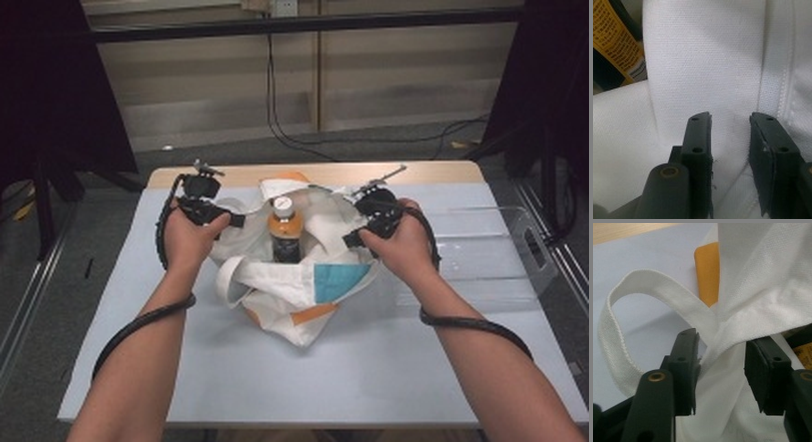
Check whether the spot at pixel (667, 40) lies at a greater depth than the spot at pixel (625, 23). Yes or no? No
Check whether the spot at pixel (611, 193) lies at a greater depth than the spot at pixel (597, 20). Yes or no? No
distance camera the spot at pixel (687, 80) 12.0 cm
